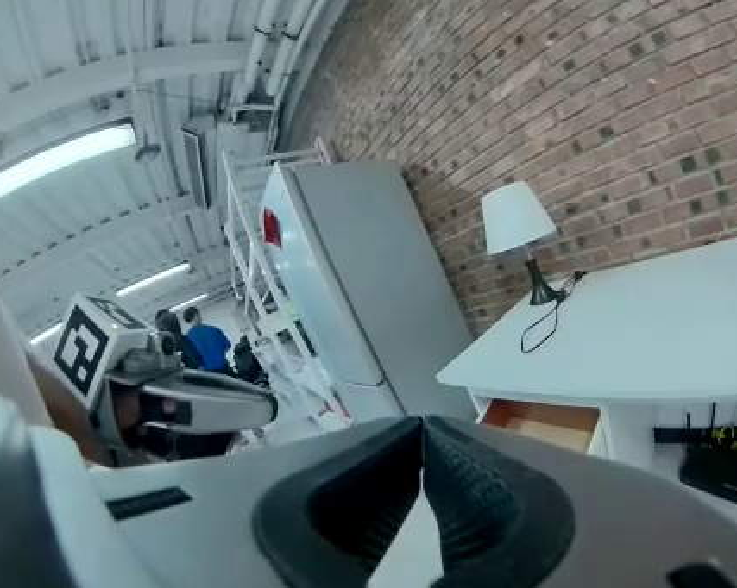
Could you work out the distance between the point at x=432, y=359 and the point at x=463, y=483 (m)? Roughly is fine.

1.0 m

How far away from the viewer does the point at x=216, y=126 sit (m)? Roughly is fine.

1.8 m

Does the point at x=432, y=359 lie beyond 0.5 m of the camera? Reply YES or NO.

YES

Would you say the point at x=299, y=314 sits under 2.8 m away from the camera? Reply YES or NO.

YES

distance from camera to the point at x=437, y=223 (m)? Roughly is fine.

1.2 m

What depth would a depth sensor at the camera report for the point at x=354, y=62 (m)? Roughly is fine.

1.2 m

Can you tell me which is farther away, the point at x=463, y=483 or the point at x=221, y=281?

the point at x=221, y=281

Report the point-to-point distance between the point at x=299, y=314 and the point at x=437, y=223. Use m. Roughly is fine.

0.8 m

